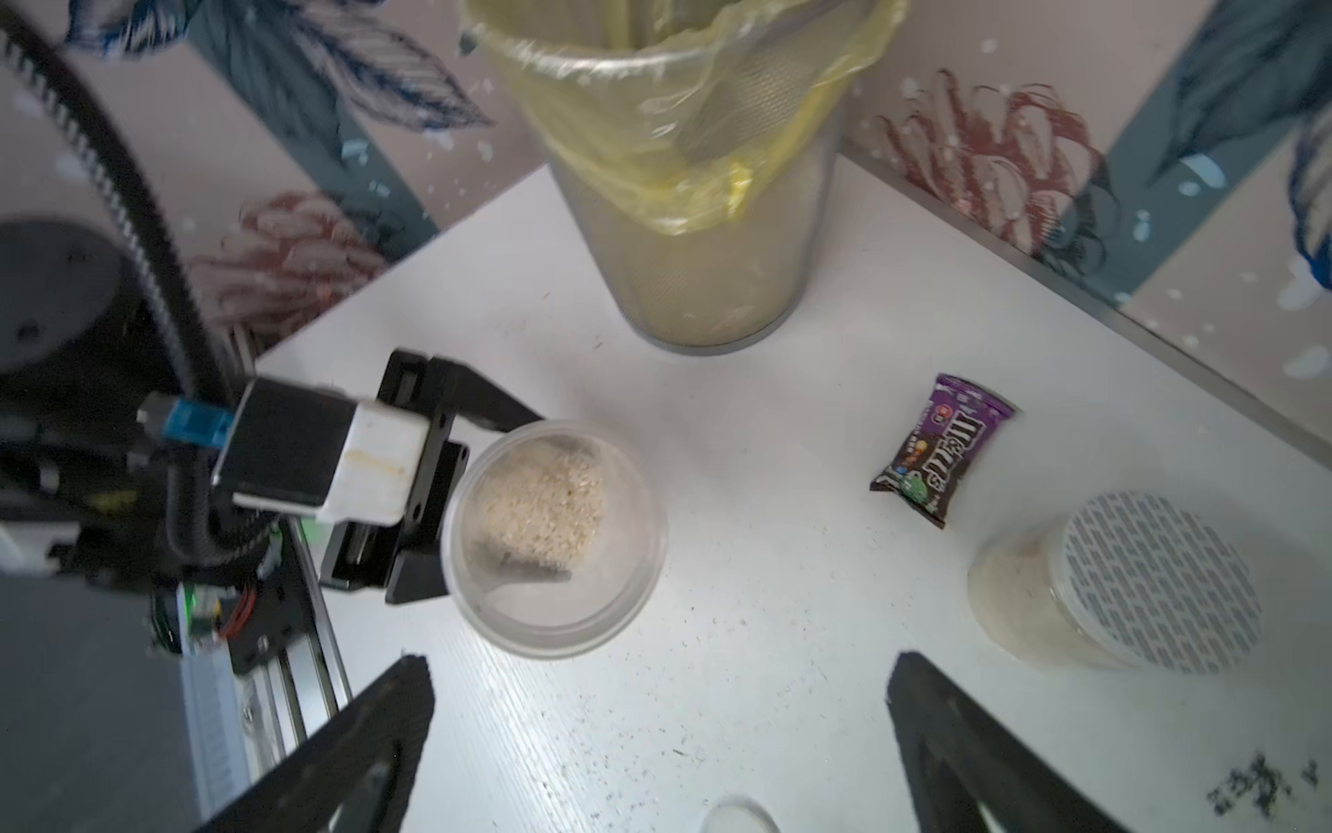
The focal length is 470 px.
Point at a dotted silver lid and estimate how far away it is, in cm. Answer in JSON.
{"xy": [1154, 585], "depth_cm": 23.3}
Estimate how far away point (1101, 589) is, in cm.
23.6
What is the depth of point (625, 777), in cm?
34.1
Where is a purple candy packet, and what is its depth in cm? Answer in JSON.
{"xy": [964, 414], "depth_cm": 38.7}
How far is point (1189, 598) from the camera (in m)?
0.23
